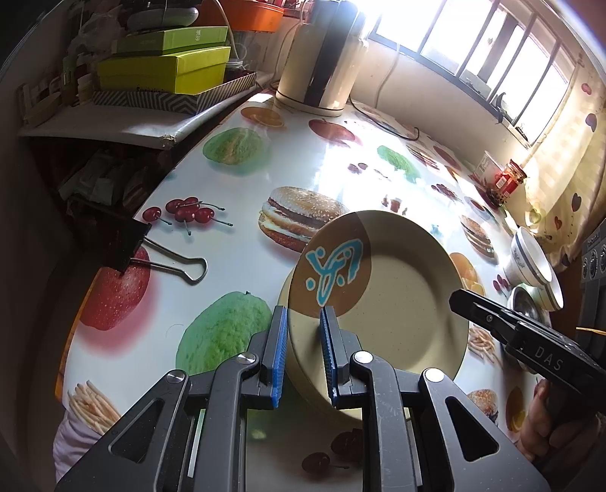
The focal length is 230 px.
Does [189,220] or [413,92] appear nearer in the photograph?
[189,220]

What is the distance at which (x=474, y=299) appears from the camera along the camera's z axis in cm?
13.2

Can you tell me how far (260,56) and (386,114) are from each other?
402 millimetres

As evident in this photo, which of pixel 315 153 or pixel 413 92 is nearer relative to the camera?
pixel 315 153

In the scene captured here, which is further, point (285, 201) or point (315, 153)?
point (315, 153)

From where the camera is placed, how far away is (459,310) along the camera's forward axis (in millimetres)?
139

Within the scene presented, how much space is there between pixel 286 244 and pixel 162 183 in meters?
0.145

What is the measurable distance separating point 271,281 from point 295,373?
81 millimetres

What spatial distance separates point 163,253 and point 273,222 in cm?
10.0

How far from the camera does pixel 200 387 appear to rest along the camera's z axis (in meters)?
0.064

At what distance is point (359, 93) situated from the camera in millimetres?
551

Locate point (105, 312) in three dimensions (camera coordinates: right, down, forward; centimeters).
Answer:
(-14.4, 4.3, 12.2)

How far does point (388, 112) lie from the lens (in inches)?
22.63

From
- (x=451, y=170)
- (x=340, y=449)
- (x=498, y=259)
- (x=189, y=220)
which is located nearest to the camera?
(x=340, y=449)

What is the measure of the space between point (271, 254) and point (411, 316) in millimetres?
119

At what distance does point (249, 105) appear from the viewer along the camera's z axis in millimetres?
342

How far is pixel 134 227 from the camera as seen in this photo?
165 mm

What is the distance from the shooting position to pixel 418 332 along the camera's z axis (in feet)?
0.479

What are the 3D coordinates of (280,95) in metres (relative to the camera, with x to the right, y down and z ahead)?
(-0.039, -0.307, 0.374)

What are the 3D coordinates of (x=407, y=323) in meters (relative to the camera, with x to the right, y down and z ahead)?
(0.075, 0.049, 0.146)

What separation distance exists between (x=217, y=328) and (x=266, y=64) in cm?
70.9

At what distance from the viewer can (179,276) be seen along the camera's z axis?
157 millimetres

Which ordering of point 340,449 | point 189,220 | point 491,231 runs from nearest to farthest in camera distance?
point 340,449 → point 189,220 → point 491,231
